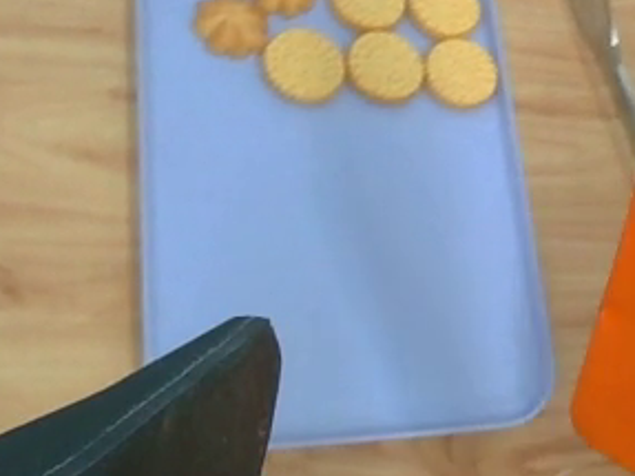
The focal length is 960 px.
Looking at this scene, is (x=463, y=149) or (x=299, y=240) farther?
(x=463, y=149)

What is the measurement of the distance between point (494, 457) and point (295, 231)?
0.17 metres

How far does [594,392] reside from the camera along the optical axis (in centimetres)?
38.6

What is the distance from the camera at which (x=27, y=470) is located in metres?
0.09

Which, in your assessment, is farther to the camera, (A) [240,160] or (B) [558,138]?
(B) [558,138]

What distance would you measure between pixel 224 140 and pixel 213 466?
436mm

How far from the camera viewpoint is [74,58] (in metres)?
0.56

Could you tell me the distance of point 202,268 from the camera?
20.62 inches

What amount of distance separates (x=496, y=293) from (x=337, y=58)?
168mm

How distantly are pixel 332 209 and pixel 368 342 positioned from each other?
79 mm

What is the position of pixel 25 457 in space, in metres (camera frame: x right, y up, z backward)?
(-0.027, -0.021, -0.098)

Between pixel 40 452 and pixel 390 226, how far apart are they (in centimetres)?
46.1

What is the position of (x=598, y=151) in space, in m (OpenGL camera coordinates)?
(0.185, 0.057, -0.609)

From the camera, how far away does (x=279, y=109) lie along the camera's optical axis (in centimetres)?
56.6

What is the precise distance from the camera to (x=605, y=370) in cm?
37.7

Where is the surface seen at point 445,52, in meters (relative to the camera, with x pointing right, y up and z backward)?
(0.081, 0.116, -0.595)

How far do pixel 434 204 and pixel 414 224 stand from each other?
19mm

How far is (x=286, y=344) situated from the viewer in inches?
20.38

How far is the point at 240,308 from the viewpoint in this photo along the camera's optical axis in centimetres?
51.9

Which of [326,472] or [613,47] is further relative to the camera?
[613,47]

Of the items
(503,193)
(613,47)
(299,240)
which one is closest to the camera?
(299,240)

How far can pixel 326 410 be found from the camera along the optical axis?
50.9 cm

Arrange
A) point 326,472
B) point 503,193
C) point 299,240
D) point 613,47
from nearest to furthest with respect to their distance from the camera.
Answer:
point 326,472 → point 299,240 → point 503,193 → point 613,47
